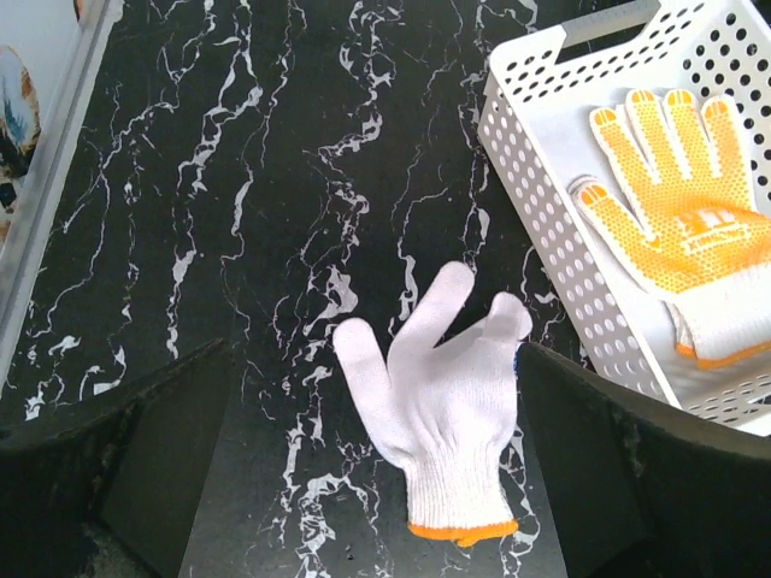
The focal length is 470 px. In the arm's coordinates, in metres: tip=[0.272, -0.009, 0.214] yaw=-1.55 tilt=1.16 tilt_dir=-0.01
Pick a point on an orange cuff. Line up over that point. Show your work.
Orange cuff: pixel (463, 532)
Spot straight below the gripper: (359, 396)
Gap right in the picture ≈ 0.067 m
Gap up in the picture ≈ -0.086 m
Picture right, in the arm's axes = (cos(yaw), sin(yaw)) = (cos(-1.55), sin(-1.55)) = (0.021, -1.000)
Picture up, in the arm's axes = (-sin(yaw), cos(yaw)) = (1.000, 0.021)
Move = gap right × picture right + gap up × picture up = 0.067 × (0.021, -1.000) + (-0.086) × (1.000, 0.021) = (-0.085, -0.069) m
Target = tip + move = (0.272, -0.009) + (-0.085, -0.069) = (0.187, -0.078) m
Distance to move = √((-0.085)² + (-0.069)²) = 0.109 m
Lined up to begin with (within 0.02 m)? 0.109 ≥ 0.02, so no
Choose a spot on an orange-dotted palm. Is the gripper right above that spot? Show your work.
Orange-dotted palm: pixel (676, 217)
Spot straight below the gripper: (359, 396)
Gap right in the picture ≈ 0.244 m
Gap up in the picture ≈ 0.137 m
Picture right, in the arm's axes = (cos(yaw), sin(yaw)) = (cos(-1.55), sin(-1.55)) = (0.021, -1.000)
Picture up, in the arm's axes = (-sin(yaw), cos(yaw)) = (1.000, 0.021)
Move = gap right × picture right + gap up × picture up = 0.244 × (0.021, -1.000) + 0.137 × (1.000, 0.021) = (0.142, -0.241) m
Target = tip + move = (0.272, -0.009) + (0.142, -0.241) = (0.414, -0.250) m
Distance to move = √(0.142² + (-0.241)²) = 0.280 m
Lined up (within 0.02 m)? 0.280 ≥ 0.02, so no
